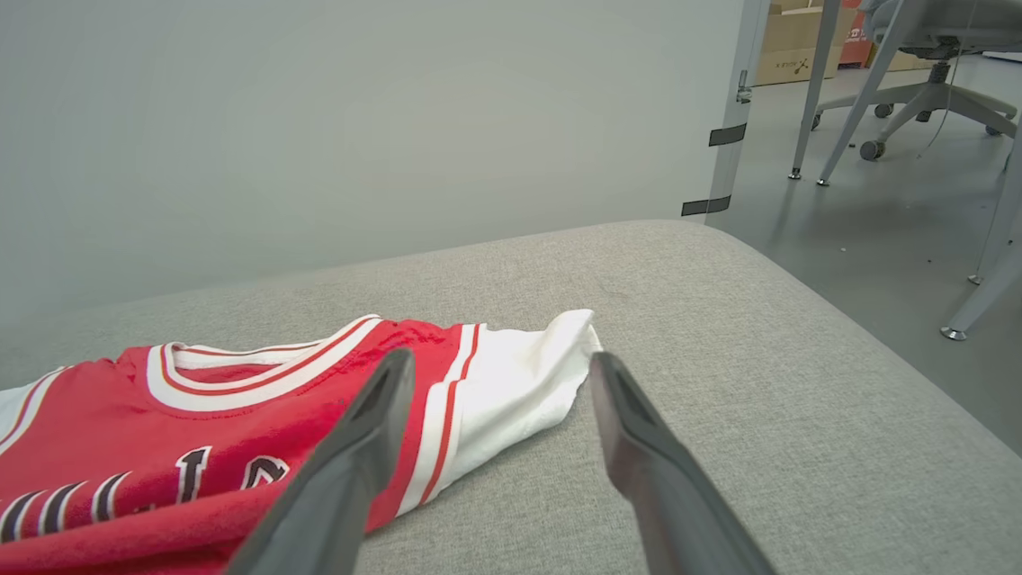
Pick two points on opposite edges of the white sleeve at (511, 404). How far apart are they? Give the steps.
Real size ~ 5.6 cm
Opposite edges: (457, 384), (558, 423)
Size in the image = sqrt((558 - 457)**2 + (423 - 384)**2) = 108 px
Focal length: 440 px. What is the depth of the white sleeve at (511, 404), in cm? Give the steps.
Distance from the camera = focal length * real size / size in the image = 440 * 5.6 / 108 = 22.8 cm
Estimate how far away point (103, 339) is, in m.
0.361
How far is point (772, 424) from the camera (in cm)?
23.0
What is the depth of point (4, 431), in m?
0.271
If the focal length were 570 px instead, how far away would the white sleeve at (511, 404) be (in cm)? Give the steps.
Distance from the camera = focal length * real size / size in the image = 570 * 5.6 / 108 = 29.6 cm
